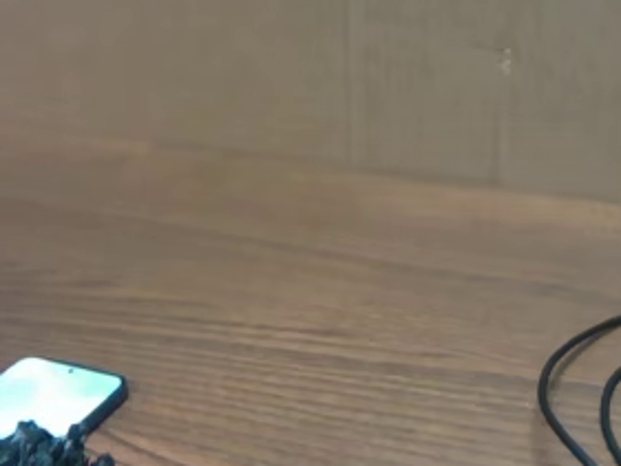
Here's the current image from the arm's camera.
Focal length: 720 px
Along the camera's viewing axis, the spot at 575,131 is 0.588 m out.
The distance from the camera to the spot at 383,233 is 0.575 m.
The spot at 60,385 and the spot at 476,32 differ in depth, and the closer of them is the spot at 60,385.
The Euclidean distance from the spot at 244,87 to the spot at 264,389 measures 0.397 m.
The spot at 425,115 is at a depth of 0.651 m.
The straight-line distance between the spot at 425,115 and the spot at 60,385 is 0.383 m.
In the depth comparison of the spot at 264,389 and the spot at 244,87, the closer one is the spot at 264,389.
